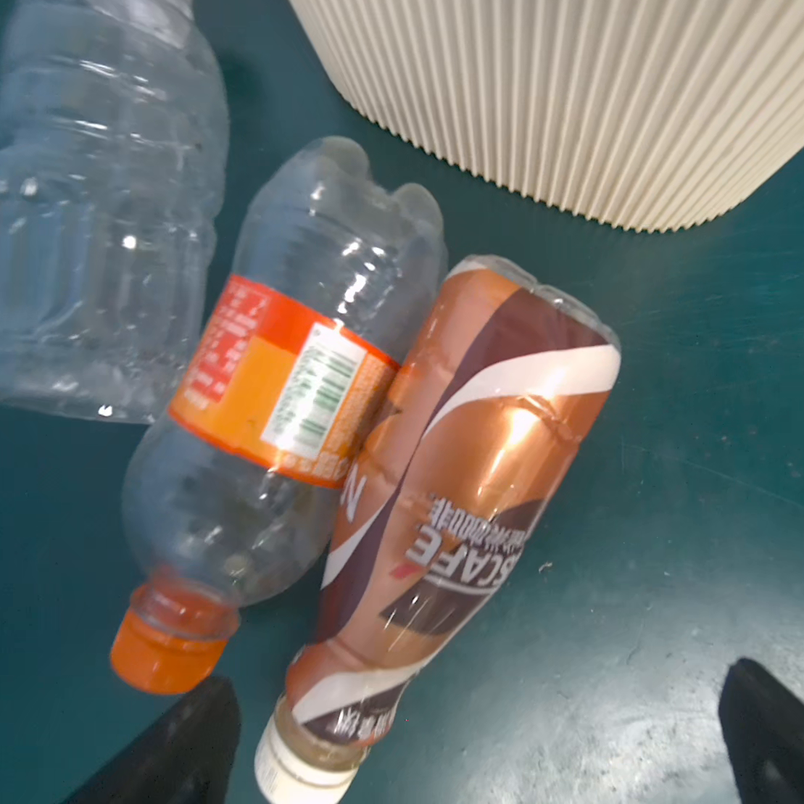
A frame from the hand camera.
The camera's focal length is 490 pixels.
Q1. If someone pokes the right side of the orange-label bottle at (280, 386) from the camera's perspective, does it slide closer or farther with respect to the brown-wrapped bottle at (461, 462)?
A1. farther

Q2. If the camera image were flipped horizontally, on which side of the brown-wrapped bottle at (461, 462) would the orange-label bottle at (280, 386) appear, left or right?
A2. right

